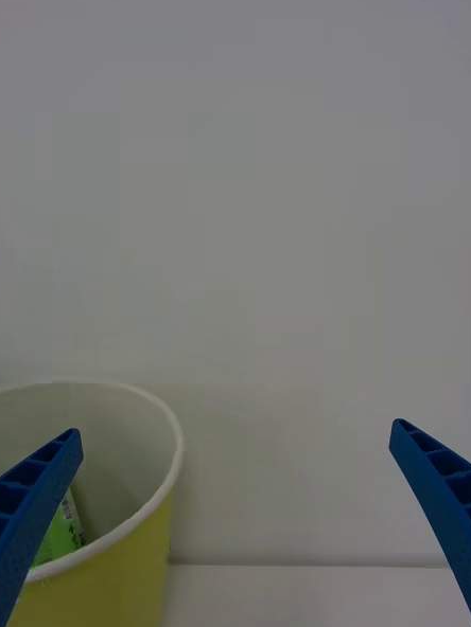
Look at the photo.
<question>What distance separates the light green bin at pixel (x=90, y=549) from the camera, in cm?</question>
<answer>21.5cm.</answer>
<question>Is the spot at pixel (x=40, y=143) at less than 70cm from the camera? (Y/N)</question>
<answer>Y.</answer>
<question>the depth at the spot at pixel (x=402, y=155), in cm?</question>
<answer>31.7cm.</answer>
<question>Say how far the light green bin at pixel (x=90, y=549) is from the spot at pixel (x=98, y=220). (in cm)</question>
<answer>23.2cm.</answer>
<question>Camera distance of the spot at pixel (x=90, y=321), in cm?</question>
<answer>36.5cm.</answer>
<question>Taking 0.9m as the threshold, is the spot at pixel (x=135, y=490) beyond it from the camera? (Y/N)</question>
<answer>N.</answer>
